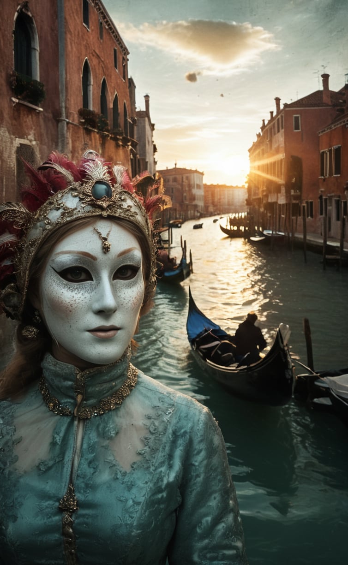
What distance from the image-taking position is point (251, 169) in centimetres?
4187

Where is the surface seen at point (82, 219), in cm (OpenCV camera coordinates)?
(-20, -14, 107)

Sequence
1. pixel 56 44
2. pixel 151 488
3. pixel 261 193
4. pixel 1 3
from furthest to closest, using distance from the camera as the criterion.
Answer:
pixel 261 193
pixel 56 44
pixel 1 3
pixel 151 488

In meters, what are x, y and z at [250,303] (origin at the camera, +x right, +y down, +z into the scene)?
(2.02, 0.56, 12.82)

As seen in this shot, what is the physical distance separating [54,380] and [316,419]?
5095mm

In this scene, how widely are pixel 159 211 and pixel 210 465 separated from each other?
69 centimetres

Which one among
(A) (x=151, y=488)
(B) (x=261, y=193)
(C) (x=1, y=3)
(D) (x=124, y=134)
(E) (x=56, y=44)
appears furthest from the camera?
(B) (x=261, y=193)

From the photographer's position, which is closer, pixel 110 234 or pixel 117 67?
pixel 110 234

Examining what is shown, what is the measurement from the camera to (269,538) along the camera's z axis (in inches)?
157

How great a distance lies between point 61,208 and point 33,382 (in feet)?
1.51

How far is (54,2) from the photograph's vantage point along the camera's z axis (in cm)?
849

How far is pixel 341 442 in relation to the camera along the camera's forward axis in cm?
519

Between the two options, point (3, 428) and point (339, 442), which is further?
point (339, 442)

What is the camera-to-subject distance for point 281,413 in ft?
19.2

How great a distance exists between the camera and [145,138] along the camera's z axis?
31317mm

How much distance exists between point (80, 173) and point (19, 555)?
2.81 feet

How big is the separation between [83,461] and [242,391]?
16.4 feet

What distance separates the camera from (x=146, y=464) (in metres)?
1.07

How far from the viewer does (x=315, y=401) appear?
5.70 m

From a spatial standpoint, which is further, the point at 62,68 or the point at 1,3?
the point at 62,68

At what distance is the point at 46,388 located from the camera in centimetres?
117

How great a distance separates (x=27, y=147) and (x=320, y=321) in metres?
6.83

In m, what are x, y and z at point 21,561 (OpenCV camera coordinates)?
(-0.32, 0.59, 1.02)
